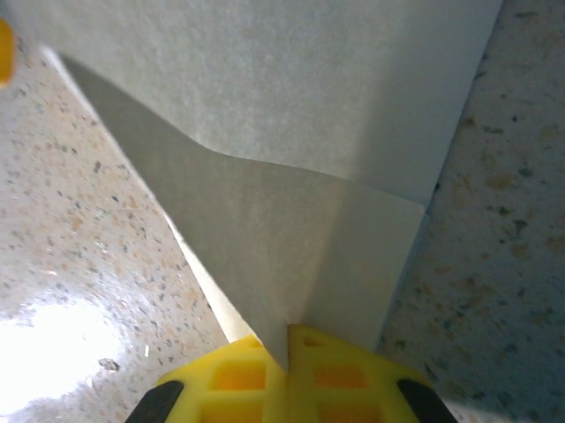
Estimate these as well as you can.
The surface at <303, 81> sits 8.0 centimetres from the camera.
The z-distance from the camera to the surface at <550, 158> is 6.5 centimetres.
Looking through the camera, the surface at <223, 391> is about 6.0 centimetres away.
